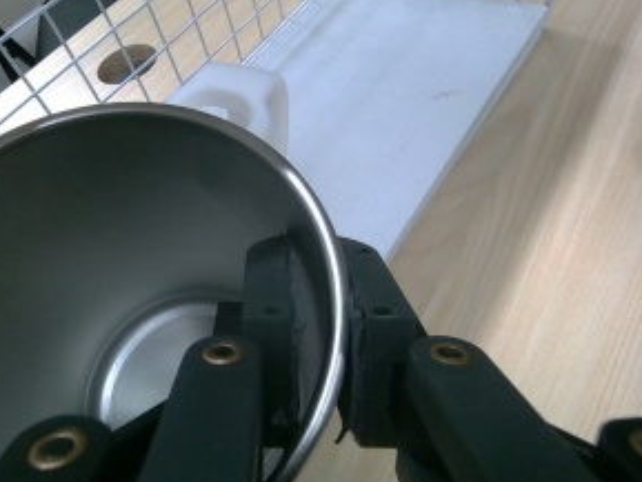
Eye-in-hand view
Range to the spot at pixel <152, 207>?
The spot at pixel <152, 207> sits about 0.149 m away.
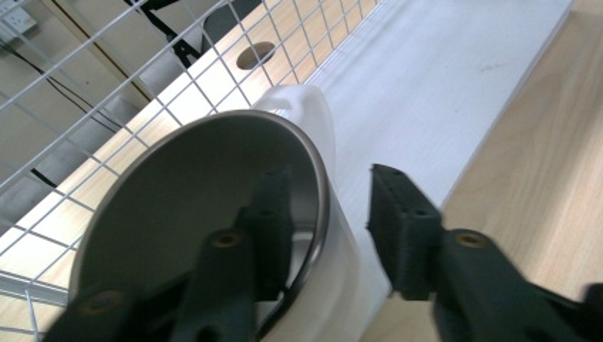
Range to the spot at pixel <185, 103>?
The spot at pixel <185, 103> sits about 0.334 m away.
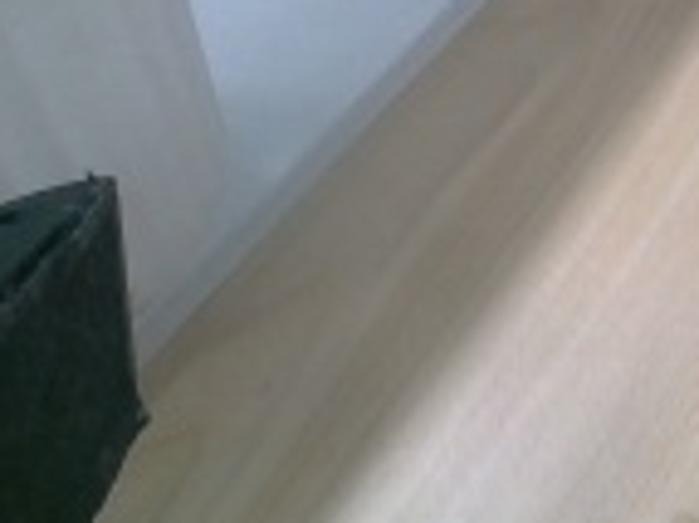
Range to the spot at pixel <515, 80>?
The spot at pixel <515, 80> sits about 0.251 m away.
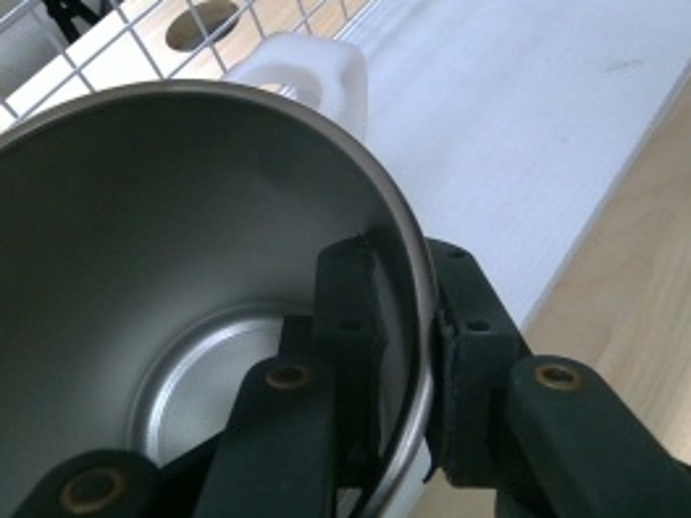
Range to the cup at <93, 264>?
The cup at <93, 264> sits about 0.151 m away.
